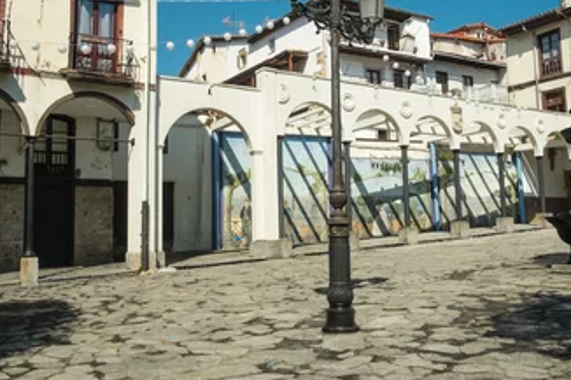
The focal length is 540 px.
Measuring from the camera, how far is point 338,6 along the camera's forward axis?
6.25 metres

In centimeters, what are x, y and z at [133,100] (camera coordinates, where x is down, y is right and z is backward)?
(-241, -405, -1436)

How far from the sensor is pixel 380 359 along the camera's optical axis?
4.53 m

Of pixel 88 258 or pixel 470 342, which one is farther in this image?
pixel 88 258

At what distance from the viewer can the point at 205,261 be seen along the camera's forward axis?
15.1 metres

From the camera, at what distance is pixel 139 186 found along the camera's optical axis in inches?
565

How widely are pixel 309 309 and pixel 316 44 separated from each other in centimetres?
2356

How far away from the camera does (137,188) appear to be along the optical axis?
14340 millimetres

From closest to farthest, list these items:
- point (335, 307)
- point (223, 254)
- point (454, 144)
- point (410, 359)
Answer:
point (410, 359)
point (335, 307)
point (223, 254)
point (454, 144)

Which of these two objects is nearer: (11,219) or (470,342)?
(470,342)

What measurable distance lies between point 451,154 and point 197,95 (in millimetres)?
14333

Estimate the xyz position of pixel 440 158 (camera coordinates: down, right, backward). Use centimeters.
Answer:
(-149, 723, -2478)

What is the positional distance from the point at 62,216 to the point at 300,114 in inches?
363

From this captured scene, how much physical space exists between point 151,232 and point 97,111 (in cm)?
431

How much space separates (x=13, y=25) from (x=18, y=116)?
2.26 meters

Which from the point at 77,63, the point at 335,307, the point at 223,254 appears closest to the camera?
the point at 335,307

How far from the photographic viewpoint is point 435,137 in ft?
80.5

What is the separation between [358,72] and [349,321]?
79.0ft

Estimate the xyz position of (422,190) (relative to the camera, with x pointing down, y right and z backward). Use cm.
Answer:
(-2, 630, -2442)

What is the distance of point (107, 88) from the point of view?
14.0 metres

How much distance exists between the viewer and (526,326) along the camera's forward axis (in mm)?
5464

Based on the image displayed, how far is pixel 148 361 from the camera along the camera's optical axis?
4884 millimetres

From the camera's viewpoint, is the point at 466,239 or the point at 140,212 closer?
the point at 140,212
